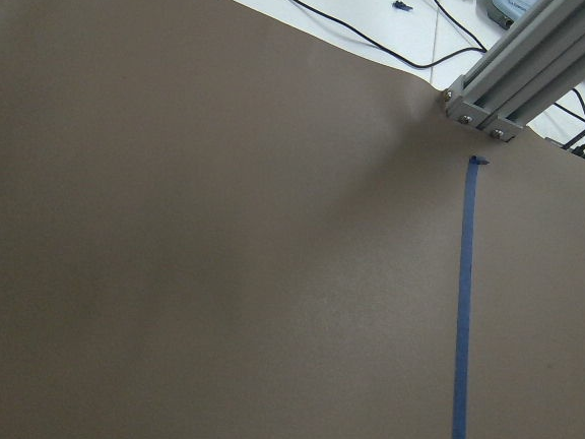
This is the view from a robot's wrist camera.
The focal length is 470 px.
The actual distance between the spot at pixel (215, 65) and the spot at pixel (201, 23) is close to 41 millimeters.
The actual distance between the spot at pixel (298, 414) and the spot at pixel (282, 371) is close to 25 millimeters.
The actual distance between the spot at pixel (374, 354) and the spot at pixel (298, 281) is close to 66 millimeters.
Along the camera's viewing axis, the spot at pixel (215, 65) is 356 millimeters out.
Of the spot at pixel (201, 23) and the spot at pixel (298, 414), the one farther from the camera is the spot at pixel (201, 23).
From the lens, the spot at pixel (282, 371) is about 276 millimeters away.
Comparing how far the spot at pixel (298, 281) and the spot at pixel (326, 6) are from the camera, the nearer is the spot at pixel (298, 281).
